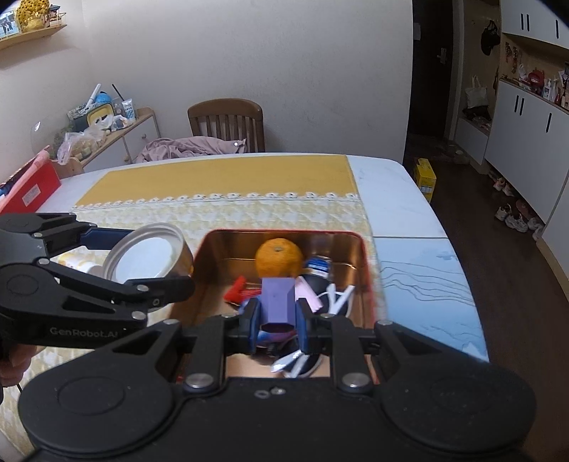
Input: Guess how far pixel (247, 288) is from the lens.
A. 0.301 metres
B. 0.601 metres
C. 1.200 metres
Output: A
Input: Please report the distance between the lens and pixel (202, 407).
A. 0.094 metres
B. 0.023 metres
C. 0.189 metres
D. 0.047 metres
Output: D
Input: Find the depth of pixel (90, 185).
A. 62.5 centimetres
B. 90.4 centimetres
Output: A
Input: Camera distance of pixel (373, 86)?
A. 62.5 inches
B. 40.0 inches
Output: B
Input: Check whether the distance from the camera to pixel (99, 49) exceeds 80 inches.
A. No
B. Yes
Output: A
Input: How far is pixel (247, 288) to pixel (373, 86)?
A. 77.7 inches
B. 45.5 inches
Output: B
